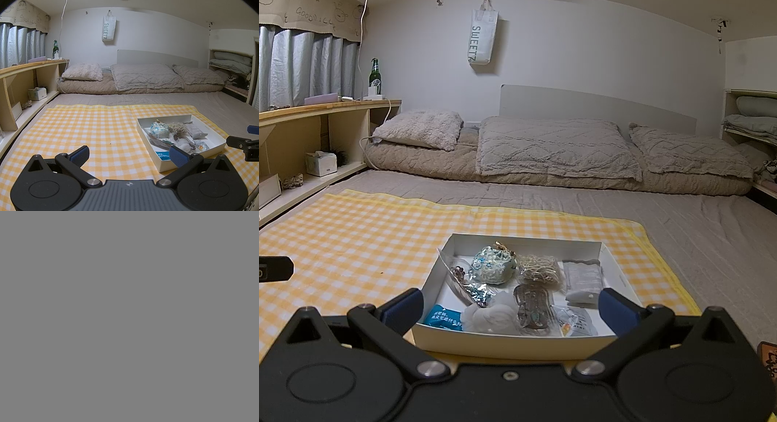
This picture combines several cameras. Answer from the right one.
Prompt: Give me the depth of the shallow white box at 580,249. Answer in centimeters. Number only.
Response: 55.4

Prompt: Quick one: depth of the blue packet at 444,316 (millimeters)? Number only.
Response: 352

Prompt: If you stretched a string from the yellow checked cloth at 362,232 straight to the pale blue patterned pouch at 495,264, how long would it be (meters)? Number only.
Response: 0.373

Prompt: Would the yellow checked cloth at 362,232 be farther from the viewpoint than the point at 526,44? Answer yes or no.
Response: No.

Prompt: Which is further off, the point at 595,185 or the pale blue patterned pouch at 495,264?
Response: point at 595,185

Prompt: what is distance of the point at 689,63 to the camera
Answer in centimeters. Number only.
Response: 120.9

